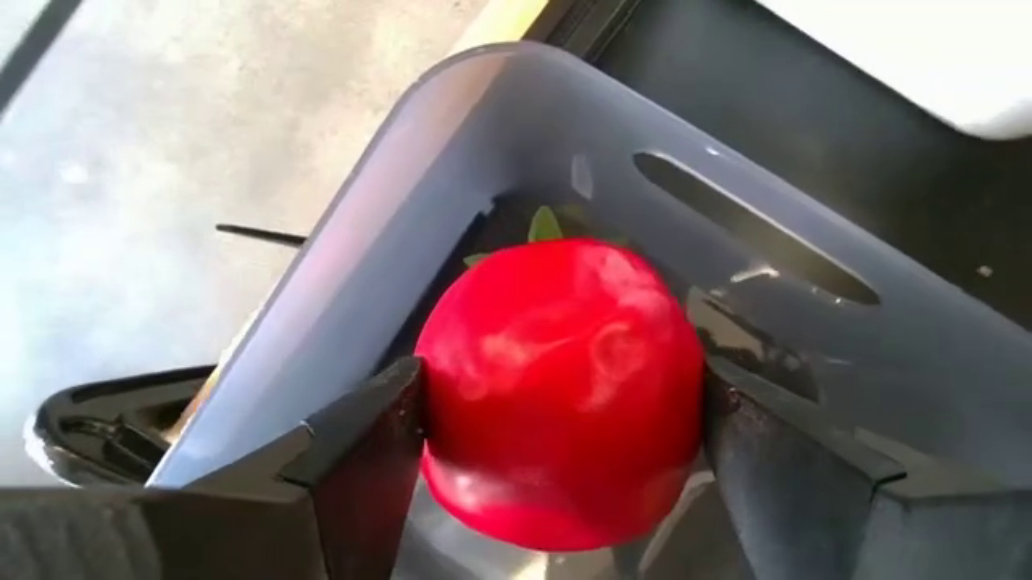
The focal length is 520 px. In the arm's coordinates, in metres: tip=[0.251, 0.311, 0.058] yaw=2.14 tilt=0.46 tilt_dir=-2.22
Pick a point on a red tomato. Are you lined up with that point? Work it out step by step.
Red tomato: at (563, 387)
Where the gripper would land: (567, 385)
Gap right in the picture ≈ 0.001 m
Gap up in the picture ≈ 0.002 m
Picture right, in the arm's axes = (cos(yaw), sin(yaw)) = (cos(2.14), sin(2.14)) = (-0.539, 0.842)
Picture up, in the arm's axes = (-sin(yaw), cos(yaw)) = (-0.842, -0.539)
Move = gap right × picture right + gap up × picture up = 0.001 × (-0.539, 0.842) + 0.002 × (-0.842, -0.539) = (-0.002, 0.000) m
Target = tip + move = (0.251, 0.311) + (-0.002, 0.000) = (0.249, 0.311) m
Distance to move = √((-0.002)² + 0.000²) = 0.002 m
Lined up (within 0.02 m)? 0.002 < 0.02, so yes
